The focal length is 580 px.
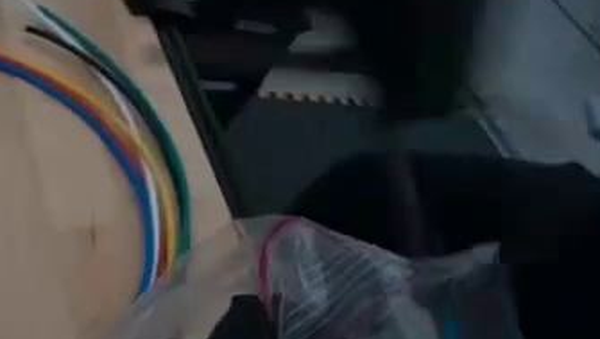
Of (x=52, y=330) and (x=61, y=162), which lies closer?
(x=52, y=330)

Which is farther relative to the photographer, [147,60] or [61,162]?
[147,60]

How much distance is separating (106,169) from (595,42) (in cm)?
363.9

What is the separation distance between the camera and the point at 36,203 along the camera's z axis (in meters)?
0.304

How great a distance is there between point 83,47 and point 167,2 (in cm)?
10.3

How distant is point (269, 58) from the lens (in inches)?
25.31

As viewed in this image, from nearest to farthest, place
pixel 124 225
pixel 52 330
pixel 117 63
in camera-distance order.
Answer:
pixel 52 330
pixel 124 225
pixel 117 63

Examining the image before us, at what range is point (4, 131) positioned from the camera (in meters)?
0.322

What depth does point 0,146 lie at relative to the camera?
31.4 cm

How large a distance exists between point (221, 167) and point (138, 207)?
0.077 meters

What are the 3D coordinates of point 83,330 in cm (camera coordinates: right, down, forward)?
(-10.8, 8.0, 27.2)

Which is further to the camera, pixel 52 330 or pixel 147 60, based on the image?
pixel 147 60

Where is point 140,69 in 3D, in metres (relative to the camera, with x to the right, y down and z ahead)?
(-0.117, -0.074, 0.421)

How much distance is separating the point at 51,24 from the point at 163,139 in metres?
0.117

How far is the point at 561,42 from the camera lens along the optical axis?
10.818 feet

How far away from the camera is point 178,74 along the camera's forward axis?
1.448ft

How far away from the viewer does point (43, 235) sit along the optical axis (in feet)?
0.963

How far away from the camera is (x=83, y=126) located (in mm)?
357

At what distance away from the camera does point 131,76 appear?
0.411 m

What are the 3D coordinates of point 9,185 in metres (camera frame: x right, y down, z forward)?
(-0.160, 0.008, 0.302)

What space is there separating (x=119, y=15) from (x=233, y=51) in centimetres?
17.5

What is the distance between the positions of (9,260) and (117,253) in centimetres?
5.8

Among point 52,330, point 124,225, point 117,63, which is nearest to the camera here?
point 52,330
